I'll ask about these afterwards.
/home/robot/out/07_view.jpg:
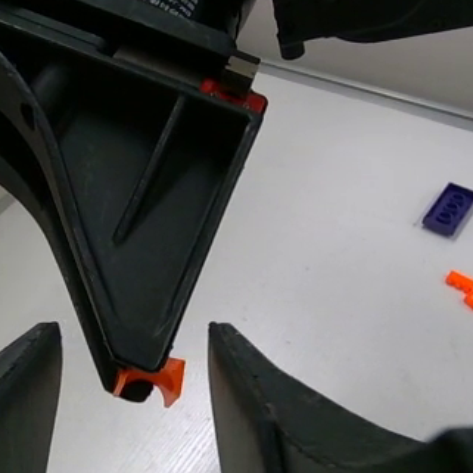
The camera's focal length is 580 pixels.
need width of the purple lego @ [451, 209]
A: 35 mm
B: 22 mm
A: 35 mm

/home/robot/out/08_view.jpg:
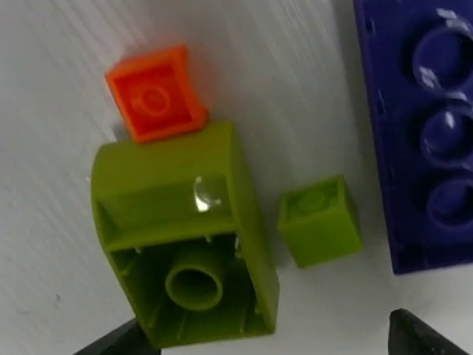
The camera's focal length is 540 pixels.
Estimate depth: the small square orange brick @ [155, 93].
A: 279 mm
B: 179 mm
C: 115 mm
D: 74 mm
C: 115 mm

